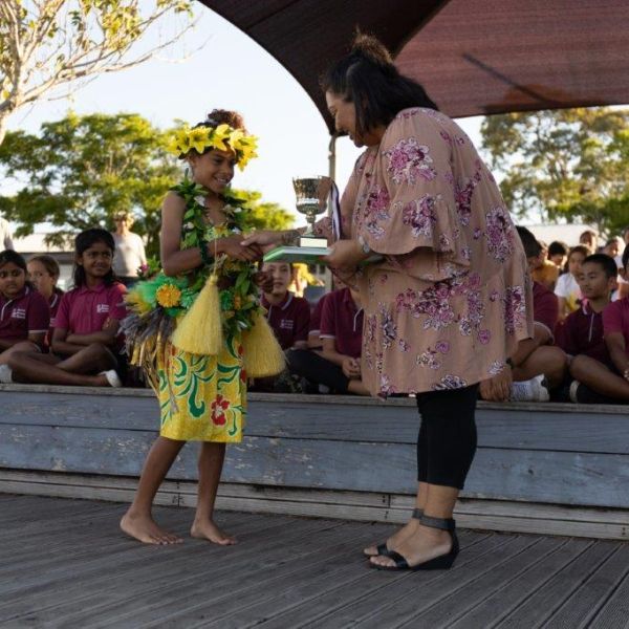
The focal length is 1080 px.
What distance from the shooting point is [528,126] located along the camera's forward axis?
4628 cm

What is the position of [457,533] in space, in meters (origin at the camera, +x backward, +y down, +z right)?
(-4.30, 0.87, 0.57)

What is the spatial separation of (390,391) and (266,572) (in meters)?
0.70

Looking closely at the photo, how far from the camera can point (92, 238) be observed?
5828mm

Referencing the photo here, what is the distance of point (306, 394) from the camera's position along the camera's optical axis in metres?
4.77

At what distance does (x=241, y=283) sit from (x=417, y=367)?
92 centimetres

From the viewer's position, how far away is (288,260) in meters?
3.49

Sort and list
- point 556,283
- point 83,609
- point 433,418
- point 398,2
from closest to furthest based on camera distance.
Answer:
point 83,609
point 433,418
point 398,2
point 556,283

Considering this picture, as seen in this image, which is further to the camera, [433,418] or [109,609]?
[433,418]

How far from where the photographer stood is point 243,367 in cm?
410

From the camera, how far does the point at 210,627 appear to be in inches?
107

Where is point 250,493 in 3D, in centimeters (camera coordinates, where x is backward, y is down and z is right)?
(-483, 80, -29)

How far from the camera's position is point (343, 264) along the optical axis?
135 inches

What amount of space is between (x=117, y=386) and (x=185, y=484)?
2.16ft

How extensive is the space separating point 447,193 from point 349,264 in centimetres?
39

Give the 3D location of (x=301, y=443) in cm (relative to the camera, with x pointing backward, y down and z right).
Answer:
(-471, 56, -6)

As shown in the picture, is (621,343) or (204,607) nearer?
(204,607)

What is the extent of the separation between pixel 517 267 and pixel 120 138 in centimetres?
3184

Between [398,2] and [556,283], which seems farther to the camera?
[556,283]

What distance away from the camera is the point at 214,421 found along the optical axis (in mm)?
3939

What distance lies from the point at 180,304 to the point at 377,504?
4.15 feet

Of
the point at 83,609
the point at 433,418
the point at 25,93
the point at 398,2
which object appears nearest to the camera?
the point at 83,609

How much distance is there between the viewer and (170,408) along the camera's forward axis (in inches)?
155
